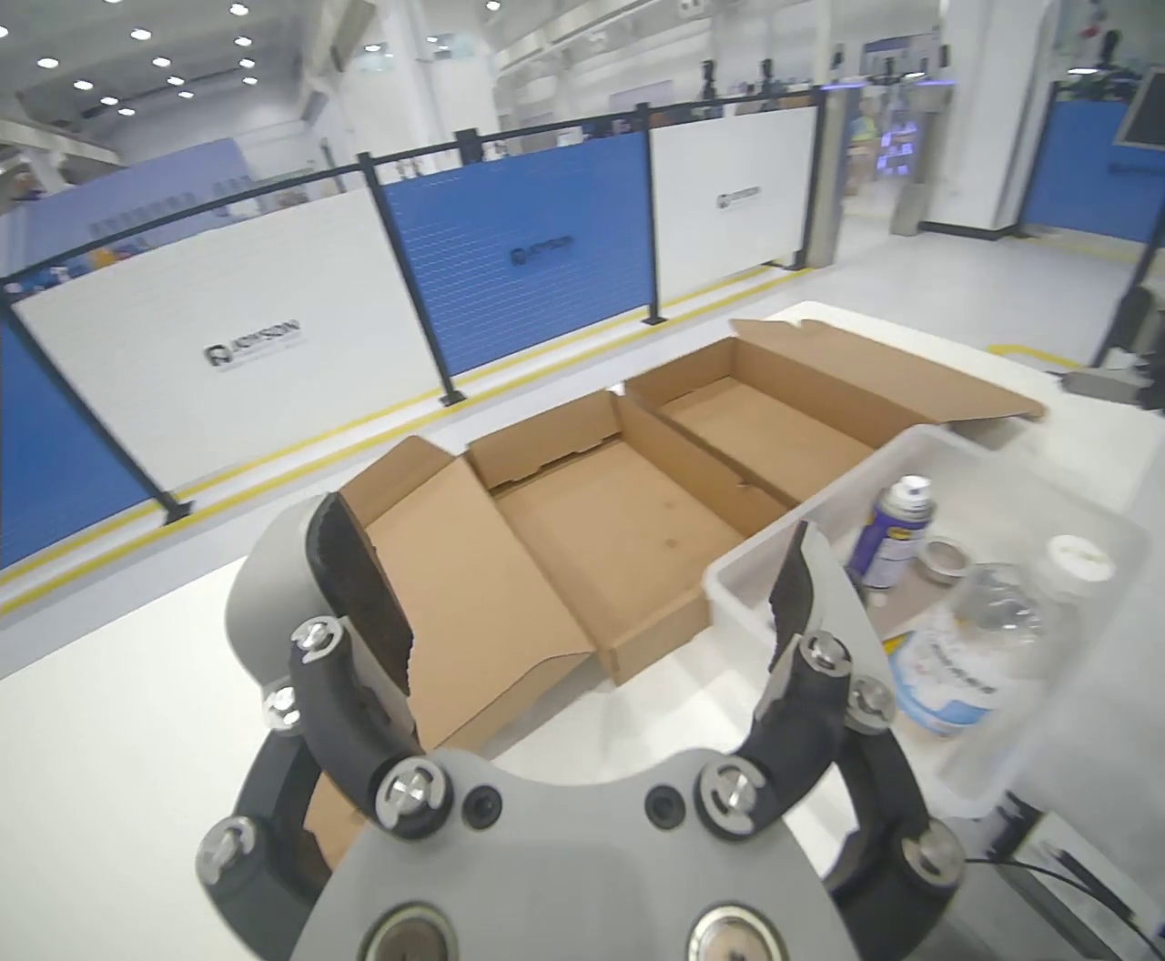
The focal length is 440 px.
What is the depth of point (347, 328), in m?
2.084
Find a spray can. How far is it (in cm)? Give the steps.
Position in the image: (904, 509)
Opposite edges: (870, 519), (919, 543)
Size in the image = sqrt((919 - 870)^2 + (543 - 519)^2) = 55 px
True size ≈ 4.1 cm
Depth = focal length * true size / size in the image = 440 * 4.1 / 55 = 32.8 cm
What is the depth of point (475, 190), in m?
2.038
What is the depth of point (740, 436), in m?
0.581
